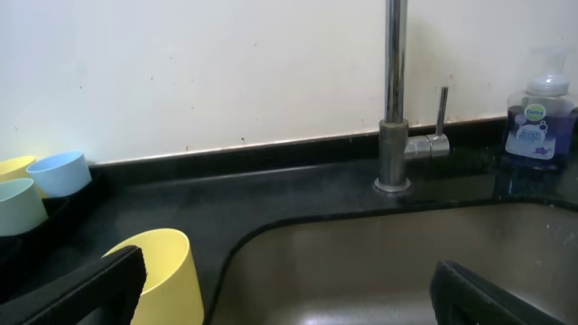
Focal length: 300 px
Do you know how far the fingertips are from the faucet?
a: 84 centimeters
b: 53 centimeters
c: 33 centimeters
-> c: 33 centimeters
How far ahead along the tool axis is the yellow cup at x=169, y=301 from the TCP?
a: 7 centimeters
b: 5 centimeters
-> a: 7 centimeters
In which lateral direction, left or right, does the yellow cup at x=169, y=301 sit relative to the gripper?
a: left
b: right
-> a: left
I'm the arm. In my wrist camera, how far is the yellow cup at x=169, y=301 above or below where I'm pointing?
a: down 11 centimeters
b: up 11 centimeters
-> a: down 11 centimeters
